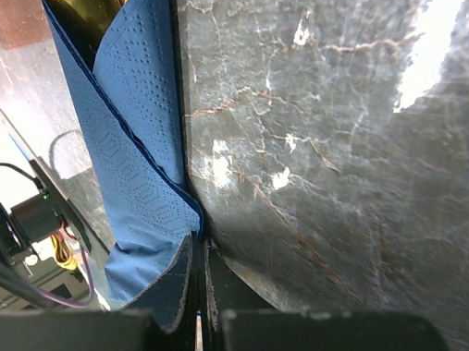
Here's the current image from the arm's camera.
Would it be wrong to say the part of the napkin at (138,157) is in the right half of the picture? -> Yes.
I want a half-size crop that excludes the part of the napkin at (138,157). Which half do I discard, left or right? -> Left.
